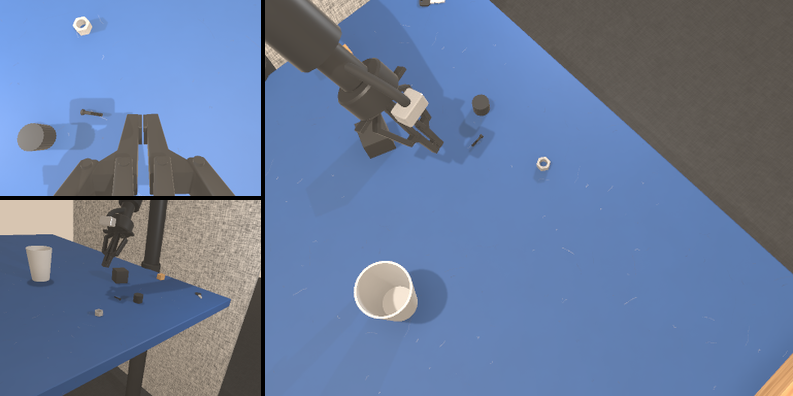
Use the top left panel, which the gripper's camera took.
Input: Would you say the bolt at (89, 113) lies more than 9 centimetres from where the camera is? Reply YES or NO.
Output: YES
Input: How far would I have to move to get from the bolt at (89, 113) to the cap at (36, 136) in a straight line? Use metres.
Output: 0.056
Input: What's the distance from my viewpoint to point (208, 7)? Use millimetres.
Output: 216
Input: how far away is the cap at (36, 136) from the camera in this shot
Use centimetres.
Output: 18.6
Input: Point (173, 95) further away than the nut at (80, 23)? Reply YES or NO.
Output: NO
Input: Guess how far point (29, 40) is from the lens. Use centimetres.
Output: 24.4
